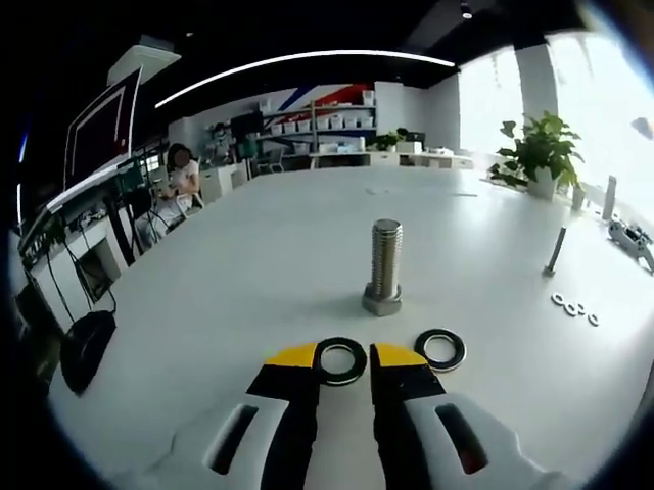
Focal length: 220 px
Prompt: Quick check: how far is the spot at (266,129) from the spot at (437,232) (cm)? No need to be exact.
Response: 595 centimetres

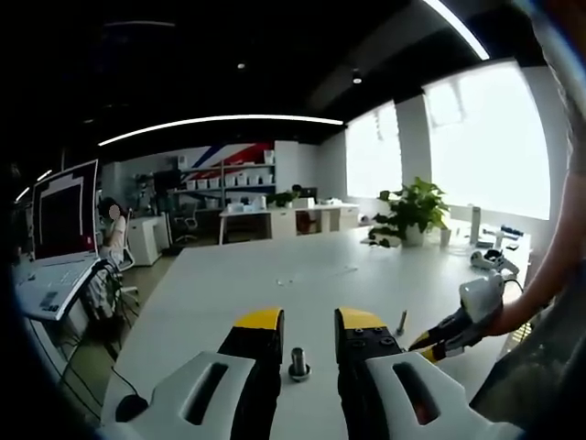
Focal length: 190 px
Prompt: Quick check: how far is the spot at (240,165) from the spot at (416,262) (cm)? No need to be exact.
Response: 491 centimetres

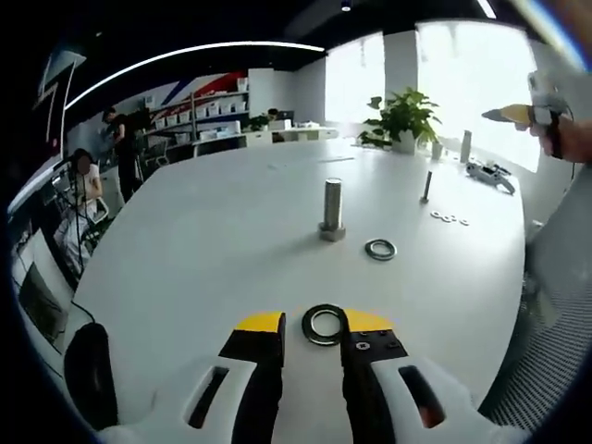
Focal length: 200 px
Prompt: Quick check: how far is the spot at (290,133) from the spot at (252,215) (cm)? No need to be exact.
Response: 380 centimetres

